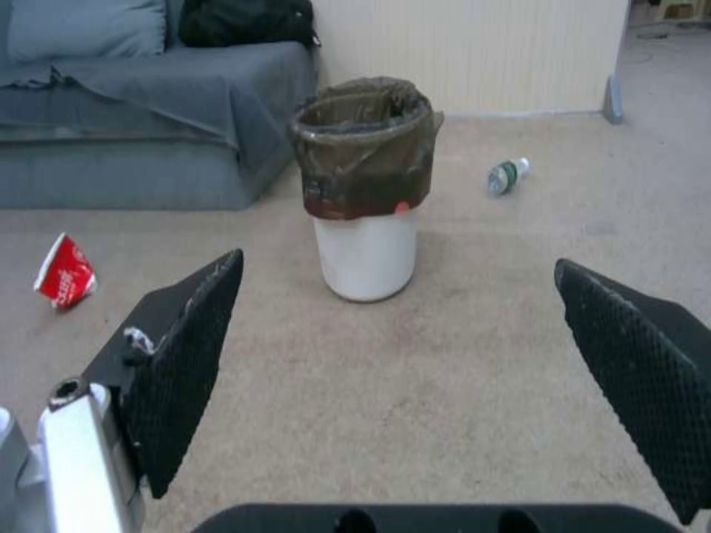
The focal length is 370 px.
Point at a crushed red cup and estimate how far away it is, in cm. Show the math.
Position in the image: (65, 270)
Endpoints: (47, 298), (83, 254)
Size in the image = √((83 − 47)² + (298 − 254)²) = 57 px
Physical size ≈ 11.7 cm
Depth = focal length × physical size / size in the image = 370 × 11.7 / 57 = 75.9 cm
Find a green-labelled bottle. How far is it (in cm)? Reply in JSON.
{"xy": [507, 176], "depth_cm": 95.7}
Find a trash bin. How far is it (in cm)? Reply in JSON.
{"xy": [365, 188], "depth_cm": 58.8}
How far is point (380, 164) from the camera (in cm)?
57.9
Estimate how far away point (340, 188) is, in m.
0.588
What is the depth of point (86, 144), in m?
1.043
